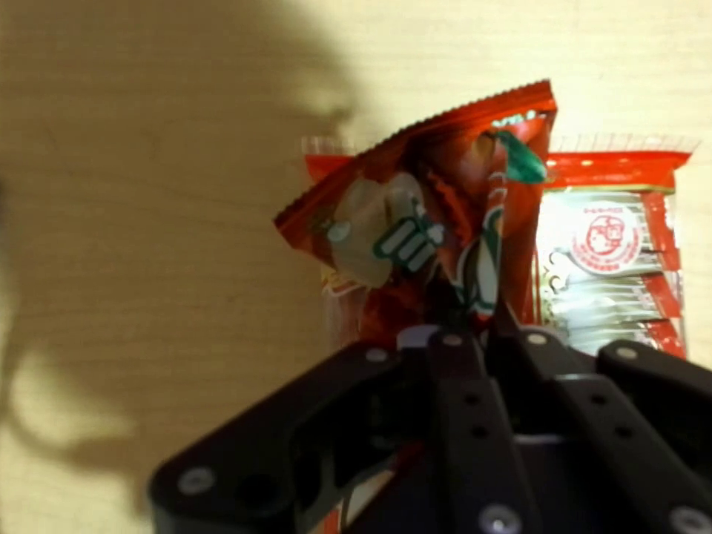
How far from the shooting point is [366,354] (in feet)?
0.396

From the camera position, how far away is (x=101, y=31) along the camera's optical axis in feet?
0.835

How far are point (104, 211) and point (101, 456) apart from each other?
0.347 ft

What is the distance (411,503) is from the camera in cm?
8.3

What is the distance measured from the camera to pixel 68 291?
242 millimetres

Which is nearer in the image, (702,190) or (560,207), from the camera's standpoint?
(560,207)

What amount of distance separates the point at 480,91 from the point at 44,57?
0.200 meters

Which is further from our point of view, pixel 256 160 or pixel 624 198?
pixel 256 160

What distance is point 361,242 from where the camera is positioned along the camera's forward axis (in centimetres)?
15.7

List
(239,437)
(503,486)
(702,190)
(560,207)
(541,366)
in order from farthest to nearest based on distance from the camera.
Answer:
(702,190)
(560,207)
(541,366)
(239,437)
(503,486)

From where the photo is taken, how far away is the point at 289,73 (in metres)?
0.243

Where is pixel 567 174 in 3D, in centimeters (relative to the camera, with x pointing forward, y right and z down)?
(20.2, 7.9, -3.5)

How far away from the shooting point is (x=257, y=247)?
0.775 feet

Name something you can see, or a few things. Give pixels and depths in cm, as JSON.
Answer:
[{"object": "large rectangular red plastic bag", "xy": [606, 285], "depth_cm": 19.5}, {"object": "small crumpled red plastic packet", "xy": [421, 208], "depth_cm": 15.2}]

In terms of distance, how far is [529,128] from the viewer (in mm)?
149

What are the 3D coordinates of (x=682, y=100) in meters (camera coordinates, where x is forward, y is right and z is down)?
(0.226, 0.137, -0.070)

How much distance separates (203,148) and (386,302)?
0.422ft

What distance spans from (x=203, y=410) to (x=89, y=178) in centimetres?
11.6
